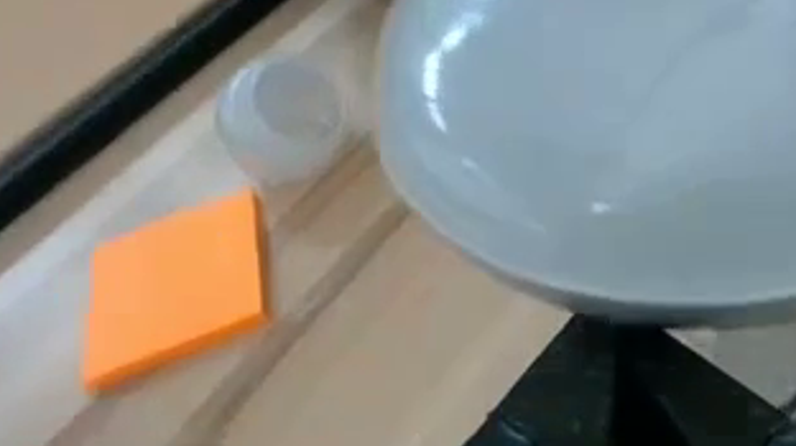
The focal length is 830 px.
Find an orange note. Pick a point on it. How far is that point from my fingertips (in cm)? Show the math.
Where the fingertips would meet: pixel (586, 353), depth: about 11.0 cm
Orange note: pixel (177, 276), depth: about 33.9 cm
Ahead = object depth - fingertip depth = 33.9 - 11.0 = 22.9 cm
Right of the fingertips: about -14.7 cm
Down from the fingertips: about 0.8 cm
Distance = sqrt(ahead^2 + right^2 + down^2) = sqrt(22.9^2 + (-14.7)^2 + 0.8^2) = 27.2 cm
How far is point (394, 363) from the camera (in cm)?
29.1
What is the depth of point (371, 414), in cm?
27.8
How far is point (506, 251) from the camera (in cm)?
9.7
